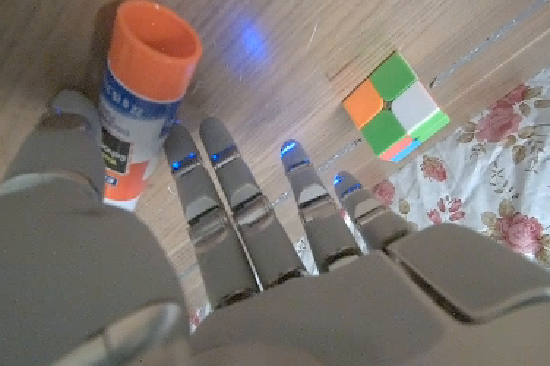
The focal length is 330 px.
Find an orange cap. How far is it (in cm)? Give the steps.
Position in the image: (154, 53)
Opposite edges: (134, 91), (169, 9)
Size in pixels = sqrt((169 - 134)^2 + (91 - 9)^2) = 89 px
True size ≈ 2.8 cm
Depth = focal length * true size / size in pixels = 330 * 2.8 / 89 = 10.4 cm
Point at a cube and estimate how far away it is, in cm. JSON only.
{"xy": [395, 113], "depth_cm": 22.3}
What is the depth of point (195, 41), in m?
0.109
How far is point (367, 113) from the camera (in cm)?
23.4
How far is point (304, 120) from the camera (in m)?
0.242
